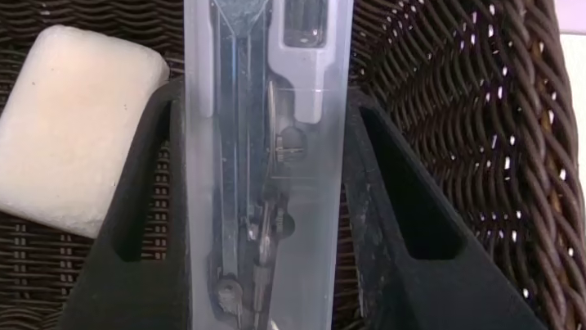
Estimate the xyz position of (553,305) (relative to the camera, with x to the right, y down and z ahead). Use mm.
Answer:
(69, 37, 157)

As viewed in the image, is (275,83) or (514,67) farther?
(514,67)

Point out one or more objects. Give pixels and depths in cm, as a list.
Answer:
- white block [69, 126]: 21.1 cm

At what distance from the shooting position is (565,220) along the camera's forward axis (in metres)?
0.162

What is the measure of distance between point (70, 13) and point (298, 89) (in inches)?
5.96

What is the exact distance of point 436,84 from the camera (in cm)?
21.5

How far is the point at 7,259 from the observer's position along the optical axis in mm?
223

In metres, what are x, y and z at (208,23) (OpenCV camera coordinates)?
(-0.022, -0.036, 0.131)

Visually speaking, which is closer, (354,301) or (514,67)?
(514,67)

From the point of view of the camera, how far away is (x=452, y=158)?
0.670 feet

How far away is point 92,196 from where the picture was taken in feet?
0.675

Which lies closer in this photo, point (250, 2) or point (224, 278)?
point (250, 2)

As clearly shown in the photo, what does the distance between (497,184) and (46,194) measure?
16.5 cm

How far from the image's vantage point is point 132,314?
3.38 inches

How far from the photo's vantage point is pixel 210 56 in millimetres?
134

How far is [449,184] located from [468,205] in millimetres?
13

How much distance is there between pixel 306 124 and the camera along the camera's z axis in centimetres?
14.1

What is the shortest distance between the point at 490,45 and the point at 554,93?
0.028 metres
